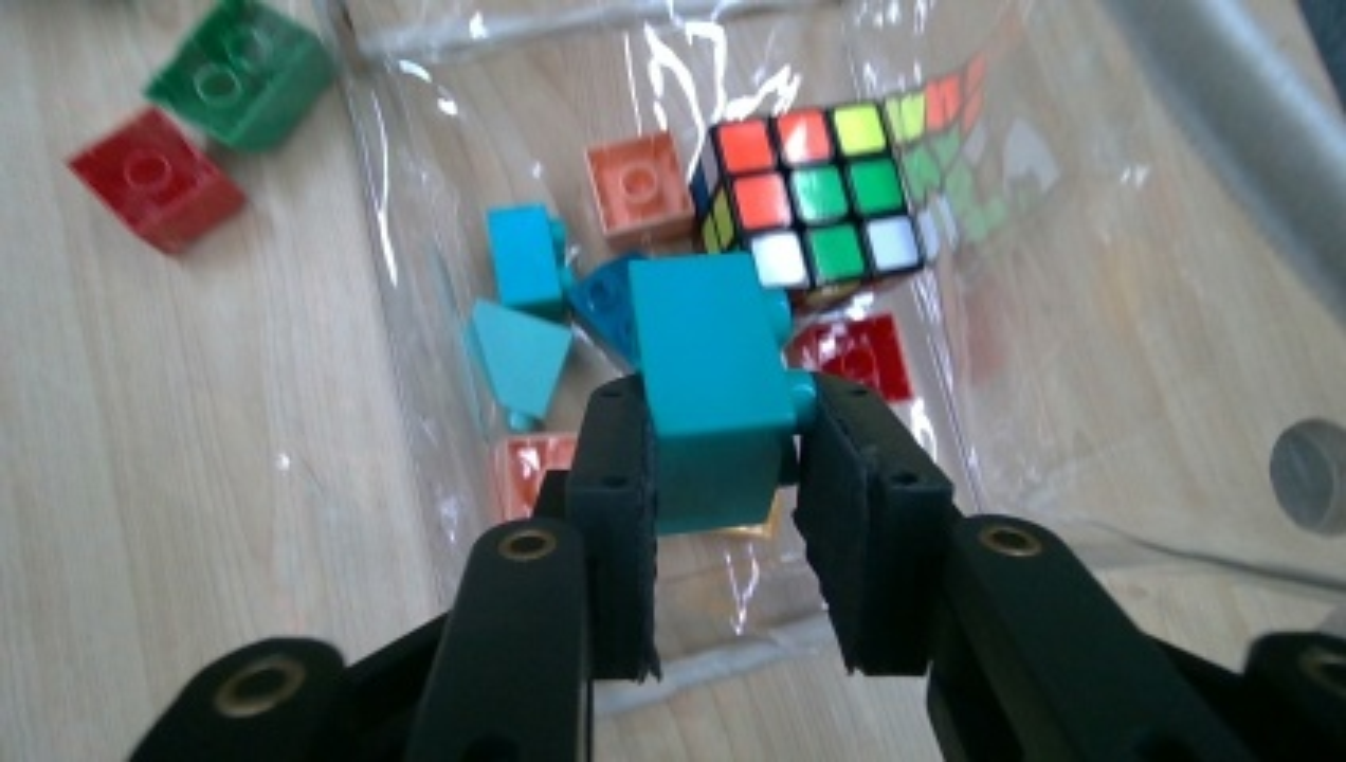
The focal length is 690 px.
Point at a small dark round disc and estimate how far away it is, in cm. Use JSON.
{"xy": [1309, 474], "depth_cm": 28.2}
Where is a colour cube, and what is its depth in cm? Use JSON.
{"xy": [807, 198], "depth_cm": 20.4}
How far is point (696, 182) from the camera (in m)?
0.229
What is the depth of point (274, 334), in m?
0.230
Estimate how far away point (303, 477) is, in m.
0.225
